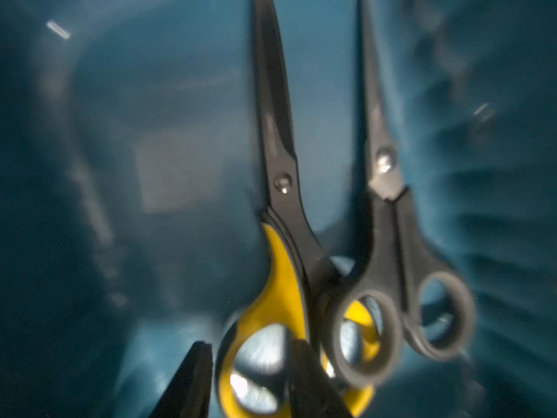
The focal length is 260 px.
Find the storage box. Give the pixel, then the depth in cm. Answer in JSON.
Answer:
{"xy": [158, 99], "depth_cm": 9.3}

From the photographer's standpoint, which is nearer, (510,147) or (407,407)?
(510,147)

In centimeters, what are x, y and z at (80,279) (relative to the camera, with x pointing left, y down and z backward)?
(7.3, 2.5, -8.6)

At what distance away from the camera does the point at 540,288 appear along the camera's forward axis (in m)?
0.093

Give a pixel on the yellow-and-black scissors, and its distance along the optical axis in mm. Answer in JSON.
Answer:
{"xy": [280, 185], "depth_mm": 101}

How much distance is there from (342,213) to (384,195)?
17 mm

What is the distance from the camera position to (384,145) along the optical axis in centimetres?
10.4

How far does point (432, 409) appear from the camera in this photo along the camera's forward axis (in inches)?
4.81

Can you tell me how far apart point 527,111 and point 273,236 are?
0.081 m

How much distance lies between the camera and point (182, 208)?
0.100m

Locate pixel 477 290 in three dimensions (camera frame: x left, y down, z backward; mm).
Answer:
(-77, 30, -111)

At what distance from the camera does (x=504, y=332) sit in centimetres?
10.8

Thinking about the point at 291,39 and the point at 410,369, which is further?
the point at 410,369

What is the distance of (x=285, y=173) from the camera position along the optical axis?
101 mm

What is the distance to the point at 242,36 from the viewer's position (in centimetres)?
9.6

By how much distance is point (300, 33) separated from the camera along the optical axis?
0.322 feet

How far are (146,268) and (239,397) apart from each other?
0.211ft

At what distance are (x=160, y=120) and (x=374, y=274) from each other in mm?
98
